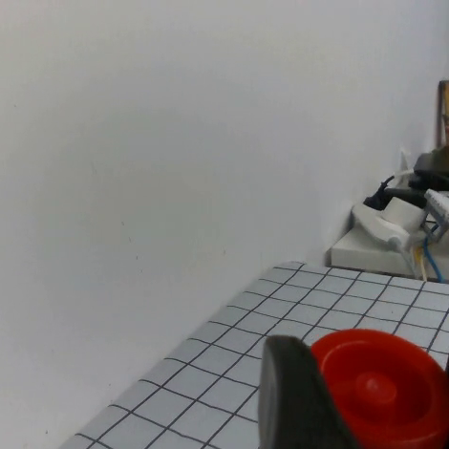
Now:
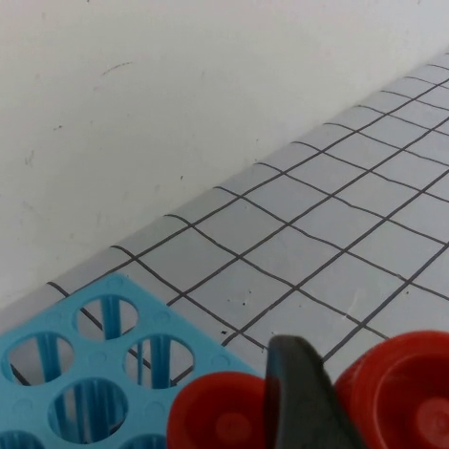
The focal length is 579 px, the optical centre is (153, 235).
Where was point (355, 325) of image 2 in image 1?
out of view
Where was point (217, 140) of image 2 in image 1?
[70, 400]
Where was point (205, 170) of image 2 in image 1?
[64, 425]
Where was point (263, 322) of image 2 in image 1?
out of view
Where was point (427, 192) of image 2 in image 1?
[236, 418]
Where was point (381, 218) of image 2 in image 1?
[201, 448]
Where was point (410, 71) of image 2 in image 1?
[230, 302]
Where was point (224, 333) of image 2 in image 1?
out of view
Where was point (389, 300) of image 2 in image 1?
out of view
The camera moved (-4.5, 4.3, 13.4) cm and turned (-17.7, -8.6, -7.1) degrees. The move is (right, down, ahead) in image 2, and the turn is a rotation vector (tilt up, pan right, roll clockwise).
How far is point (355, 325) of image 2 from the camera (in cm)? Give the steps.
Match in image 1: out of view, so can't triangulate
Depth by eye ~ 29.8 cm
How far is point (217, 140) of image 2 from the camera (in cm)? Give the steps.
Match in image 1: (70, 400)
Lens distortion: small
Corrected for the turn = (70, 400) rotated by (17.7, 8.6, 7.1) degrees = (151, 211)
Disparity in y = 211 - 140 = 71 px
Pixels from centre = 211 - 235 = -24 px
Depth = (focal length * move down - pixels from centre * move ahead) / disparity = (579 * 4.3 - (-24) * 13.4) / 71 = (2489.7 - (-321.6)) / 71 = 2811.3 / 71 = 39.6 cm
